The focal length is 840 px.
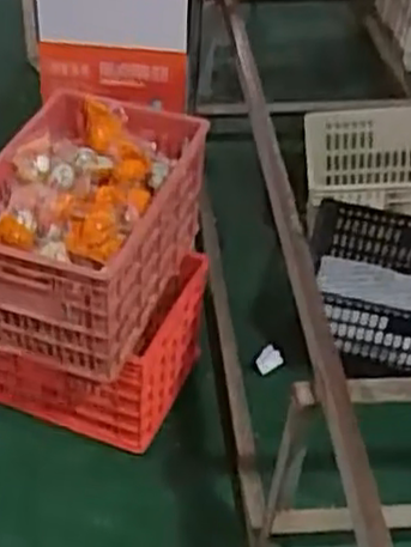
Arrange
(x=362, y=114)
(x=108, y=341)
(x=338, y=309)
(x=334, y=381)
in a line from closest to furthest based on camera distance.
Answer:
(x=334, y=381)
(x=108, y=341)
(x=338, y=309)
(x=362, y=114)

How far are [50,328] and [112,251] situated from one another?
162 millimetres

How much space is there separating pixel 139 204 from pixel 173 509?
1.983 feet

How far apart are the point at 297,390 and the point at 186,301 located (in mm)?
555

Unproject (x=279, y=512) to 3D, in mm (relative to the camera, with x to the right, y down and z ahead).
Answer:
(119, 386, 1346)

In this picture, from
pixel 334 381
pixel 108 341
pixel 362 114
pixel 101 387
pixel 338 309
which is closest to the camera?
pixel 334 381

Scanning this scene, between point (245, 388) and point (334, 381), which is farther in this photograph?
point (245, 388)

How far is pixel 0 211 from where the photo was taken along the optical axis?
1.438 meters

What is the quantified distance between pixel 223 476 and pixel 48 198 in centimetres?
67.2

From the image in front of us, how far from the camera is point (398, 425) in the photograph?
1.716m

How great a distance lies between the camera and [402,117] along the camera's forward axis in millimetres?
2167

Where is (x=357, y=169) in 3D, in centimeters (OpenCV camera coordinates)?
(39.0, -26.6, 223.2)

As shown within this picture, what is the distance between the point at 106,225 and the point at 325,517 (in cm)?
60.1

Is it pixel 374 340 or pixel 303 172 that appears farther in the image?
pixel 303 172

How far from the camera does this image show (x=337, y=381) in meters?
1.163

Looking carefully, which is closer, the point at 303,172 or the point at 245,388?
the point at 245,388

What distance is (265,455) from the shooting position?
1.630 meters

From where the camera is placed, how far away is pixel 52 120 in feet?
5.478

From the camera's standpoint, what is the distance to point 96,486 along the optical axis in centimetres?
168.4

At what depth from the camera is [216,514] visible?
5.390 feet

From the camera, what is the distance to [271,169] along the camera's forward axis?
5.096ft

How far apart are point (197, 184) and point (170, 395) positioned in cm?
42.0

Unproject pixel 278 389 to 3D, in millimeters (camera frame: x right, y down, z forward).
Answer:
(158, 253, 1829)
